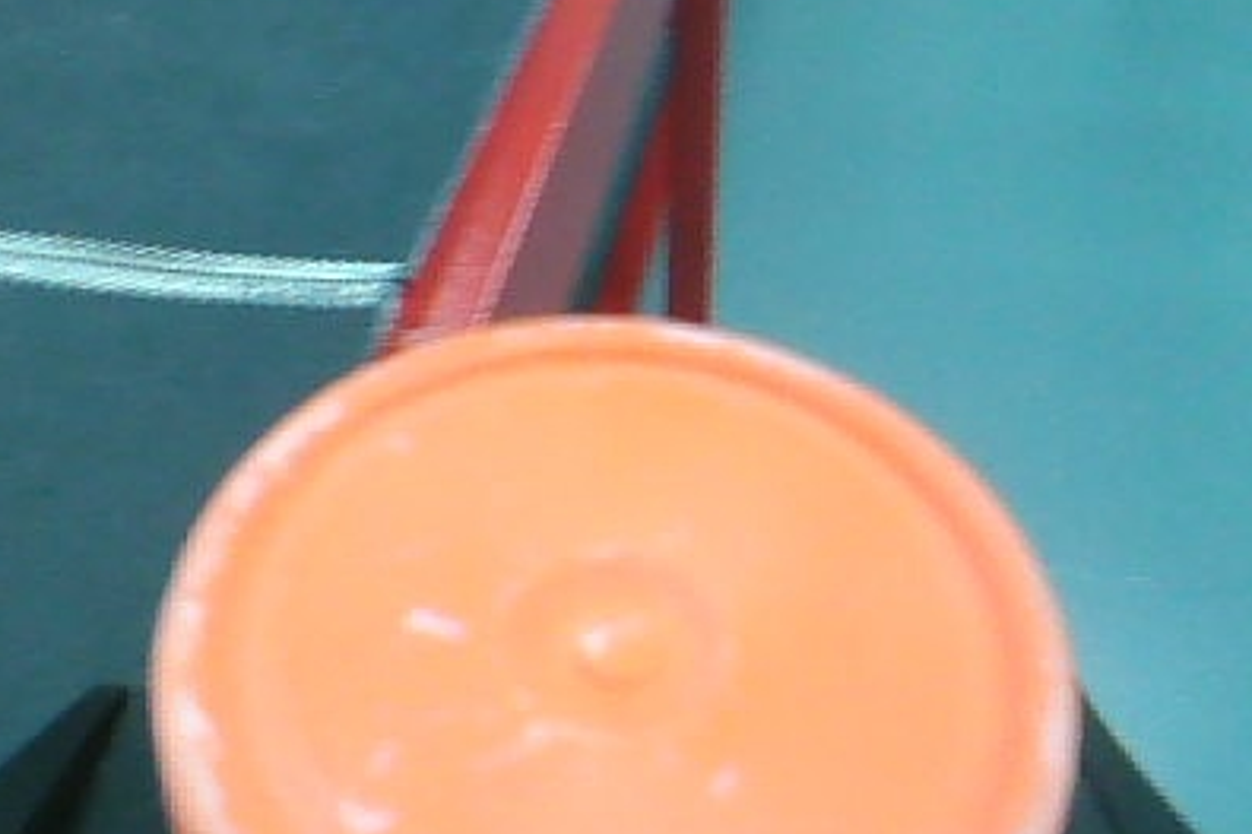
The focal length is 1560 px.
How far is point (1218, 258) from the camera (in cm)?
205.8
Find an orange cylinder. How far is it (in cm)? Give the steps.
Position in the image: (616, 705)
Opposite edges: (160, 742), (1072, 742)
Size in pixels = 1072 - 160 = 912 px
Physical size: about 4.9 cm
Depth = focal length * physical size / size in pixels = 1560 * 4.9 / 912 = 8.4 cm
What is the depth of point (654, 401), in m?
0.099
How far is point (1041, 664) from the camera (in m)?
0.087
